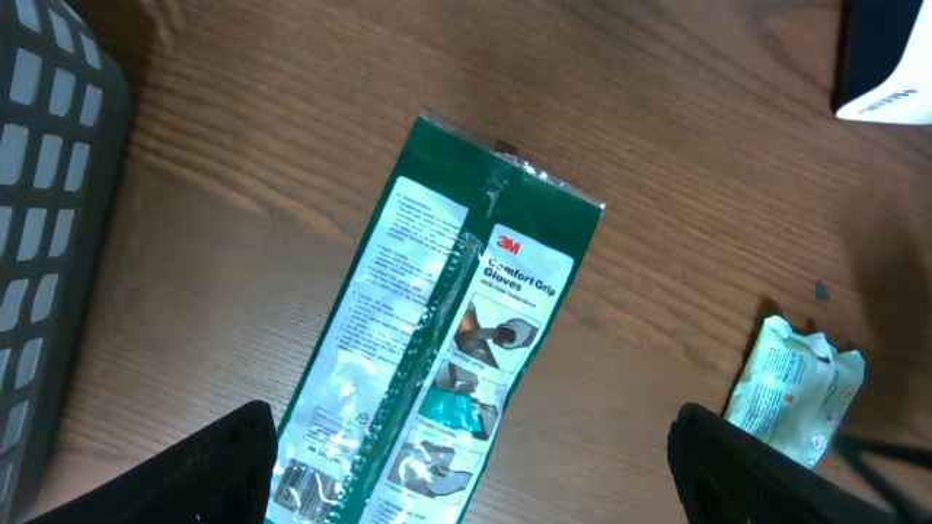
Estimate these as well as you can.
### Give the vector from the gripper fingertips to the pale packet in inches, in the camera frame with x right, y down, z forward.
(9.2, 2.2, 9.5)

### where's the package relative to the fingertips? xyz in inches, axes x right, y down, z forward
(-0.8, 1.2, 8.3)

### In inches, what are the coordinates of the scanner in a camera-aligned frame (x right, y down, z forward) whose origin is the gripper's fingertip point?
(10.2, -5.9, 7.6)

